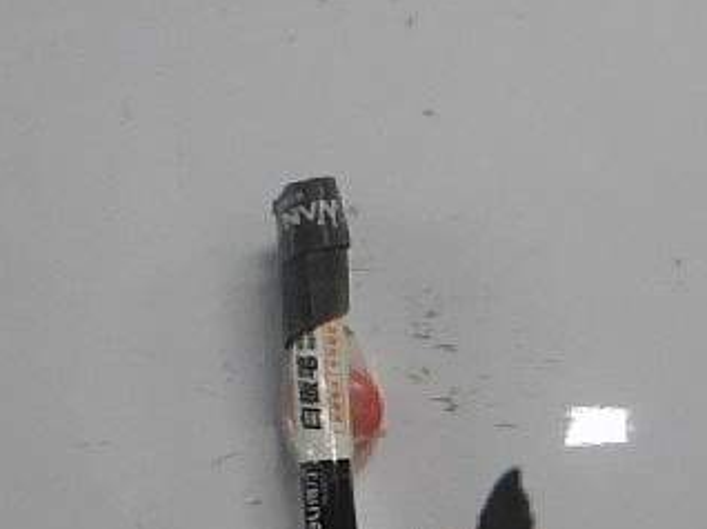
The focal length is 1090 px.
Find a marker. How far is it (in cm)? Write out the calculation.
Pixel: (310, 214)
Opposite edges: (290, 420), (352, 417)
Span in pixels = sqrt((352 - 290)^2 + (420 - 417)^2) = 62 px
Real span ≈ 1.8 cm
Depth = focal length * real span / span in pixels = 1090 * 1.8 / 62 = 31.6 cm
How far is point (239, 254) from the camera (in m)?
0.334
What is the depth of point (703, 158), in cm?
33.6
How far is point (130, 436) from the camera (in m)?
0.330
